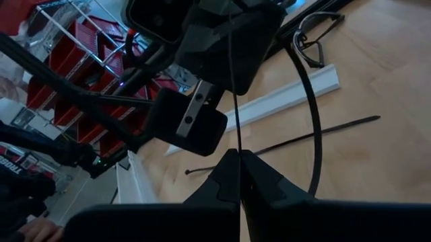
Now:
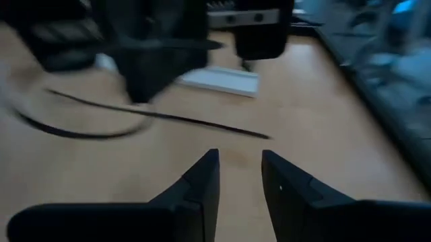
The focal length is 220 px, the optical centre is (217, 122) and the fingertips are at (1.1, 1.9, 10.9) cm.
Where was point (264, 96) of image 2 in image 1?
[349, 80]
